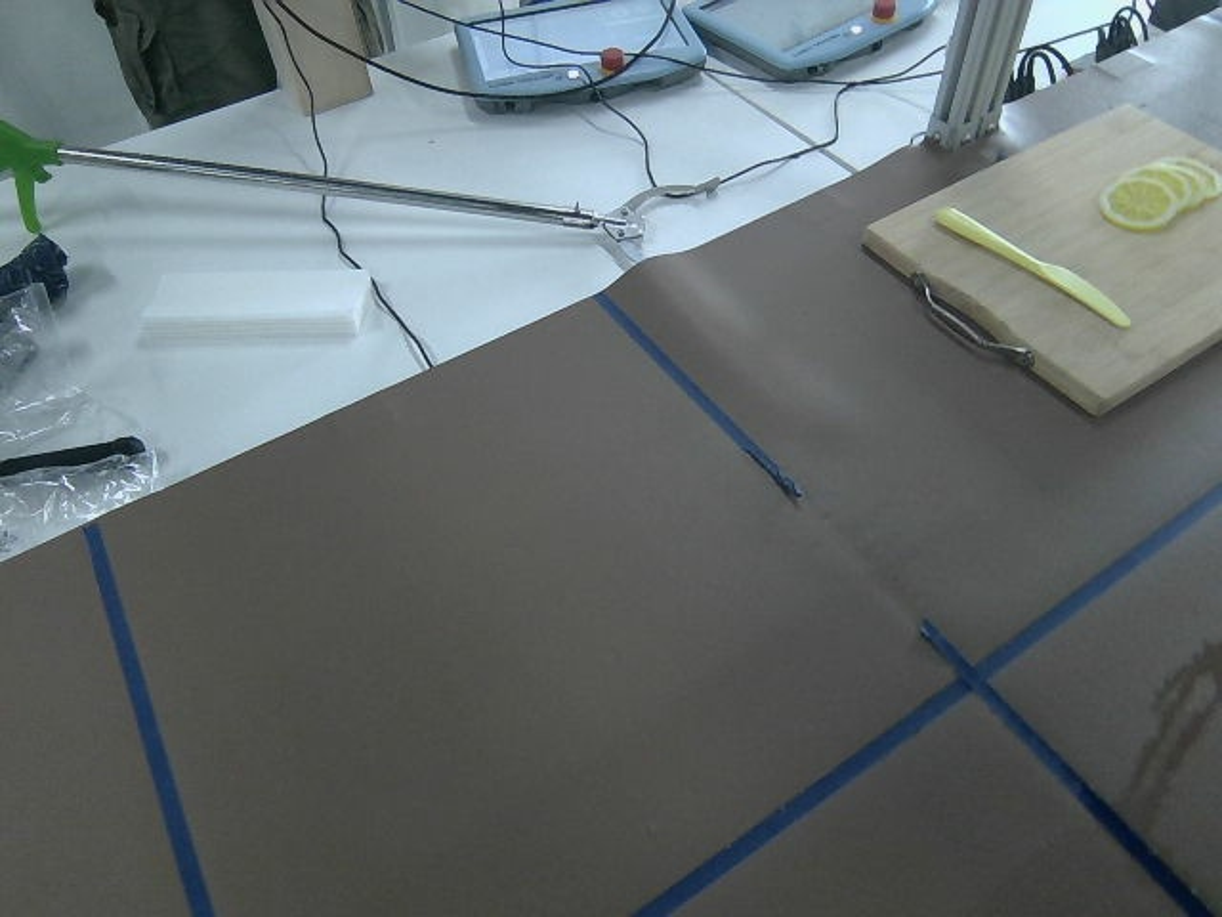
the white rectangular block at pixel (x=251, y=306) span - 21.8 centimetres
